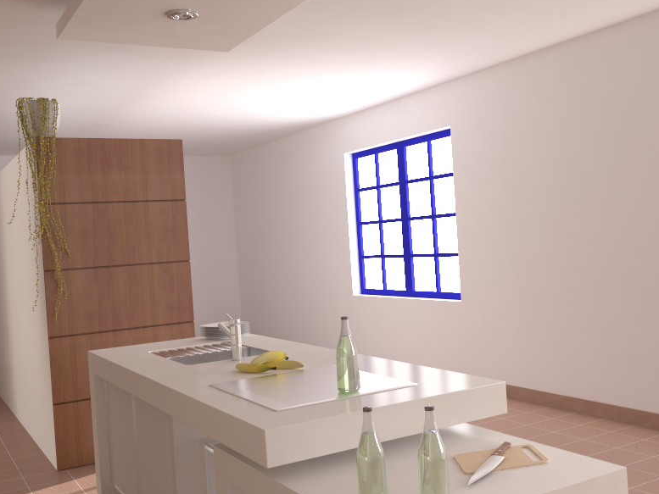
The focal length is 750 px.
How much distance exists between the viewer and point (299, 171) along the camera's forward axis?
8.44 metres

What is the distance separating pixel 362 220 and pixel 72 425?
3836mm

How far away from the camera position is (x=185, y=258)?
4.97m

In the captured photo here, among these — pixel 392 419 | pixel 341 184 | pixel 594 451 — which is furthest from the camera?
pixel 341 184

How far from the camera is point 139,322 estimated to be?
189 inches

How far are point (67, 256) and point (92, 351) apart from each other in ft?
3.38

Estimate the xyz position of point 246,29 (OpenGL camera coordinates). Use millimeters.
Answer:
(-416, 1093, -3787)

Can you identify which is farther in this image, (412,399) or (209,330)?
(209,330)

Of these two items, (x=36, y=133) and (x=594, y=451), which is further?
(x=36, y=133)

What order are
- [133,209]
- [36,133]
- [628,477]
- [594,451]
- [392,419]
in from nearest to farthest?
[392,419] → [628,477] → [594,451] → [36,133] → [133,209]

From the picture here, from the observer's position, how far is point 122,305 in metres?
4.76

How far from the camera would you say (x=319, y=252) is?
321 inches

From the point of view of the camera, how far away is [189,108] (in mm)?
6593

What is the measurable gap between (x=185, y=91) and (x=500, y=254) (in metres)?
2.72

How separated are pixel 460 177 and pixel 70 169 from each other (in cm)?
296

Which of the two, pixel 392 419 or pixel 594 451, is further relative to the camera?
pixel 594 451

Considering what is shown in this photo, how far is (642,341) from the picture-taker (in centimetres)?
456

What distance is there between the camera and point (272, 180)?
9072 mm

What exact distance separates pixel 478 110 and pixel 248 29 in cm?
251

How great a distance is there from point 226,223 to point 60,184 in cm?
553

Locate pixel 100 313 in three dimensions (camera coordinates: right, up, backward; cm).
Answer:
(-141, -41, -470)

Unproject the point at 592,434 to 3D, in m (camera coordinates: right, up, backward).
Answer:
(1.59, -1.14, -4.50)

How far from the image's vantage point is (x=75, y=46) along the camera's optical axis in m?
4.43
